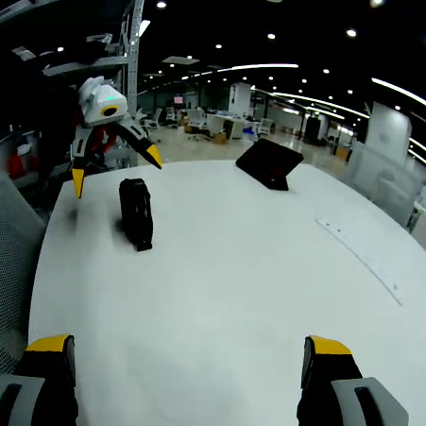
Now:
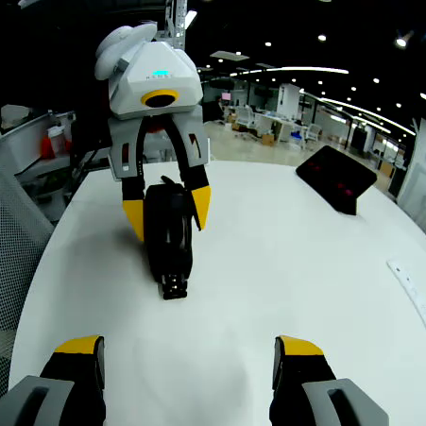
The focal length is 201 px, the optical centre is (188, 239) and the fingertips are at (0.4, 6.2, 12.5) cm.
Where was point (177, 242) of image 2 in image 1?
[142, 211]
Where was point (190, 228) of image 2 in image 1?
[149, 203]
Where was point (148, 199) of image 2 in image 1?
[122, 189]
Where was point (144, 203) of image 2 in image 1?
[120, 192]
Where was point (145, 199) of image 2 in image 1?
[120, 189]
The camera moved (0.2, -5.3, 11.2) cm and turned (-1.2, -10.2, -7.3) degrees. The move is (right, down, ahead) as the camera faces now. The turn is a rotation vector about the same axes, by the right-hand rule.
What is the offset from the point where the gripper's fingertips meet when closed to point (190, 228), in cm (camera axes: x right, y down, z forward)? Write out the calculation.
In image 1: (149, 203)
Lens distortion: small
Corrected for the turn = (149, 203) rotated by (1.2, 10.2, 7.3) degrees = (190, 197)
Disparity in y = 197 − 228 = -31 px
Pixels from centre = 197 − 239 = -42 px
Depth = (focal length × move down − pixels from centre × move ahead) / disparity = (201 × (-5.3) − (-42) × 11.2) / (-31) = (-1065.3 − (-470.4)) / (-31) = -594.9 / (-31) = 19.2 cm
Right of the camera = (x − centre x) × depth / focal length = (190 − 188) × 19.2 / 201 = 0.2 cm
Down from the camera = (y − centre y) × depth / focal length = (228 − 239) × 19.2 / 201 = -1.1 cm
Offset = (right, down, depth) − fingertips = (0.2, -1.1, 19.2) − (0.4, 6.2, 12.5) = (-0.2, -7.3, 6.7) cm
Between the fingers? no
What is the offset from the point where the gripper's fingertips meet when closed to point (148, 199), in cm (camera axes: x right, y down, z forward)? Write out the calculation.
In image 1: (122, 189)
Lens distortion: too large to triangulate
Estimated depth ≈ 19.4 cm
Right of the camera = (x − centre x) × depth / focal length = (148 − 188) × 19.4 / 201 = -3.9 cm
Down from the camera = (y − centre y) × depth / focal length = (199 − 239) × 19.4 / 201 = -3.9 cm
Offset = (right, down, depth) − fingertips = (-3.9, -3.9, 19.4) − (0.4, 6.2, 12.5) = (-4.3, -10.1, 6.9) cm
Between the fingers? no
